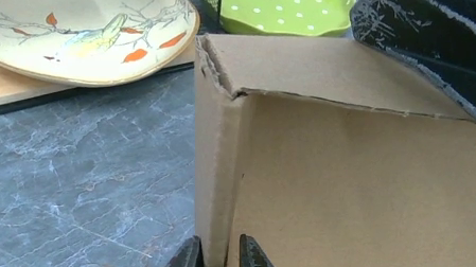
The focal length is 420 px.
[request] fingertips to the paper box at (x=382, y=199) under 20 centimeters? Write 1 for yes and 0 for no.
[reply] 1
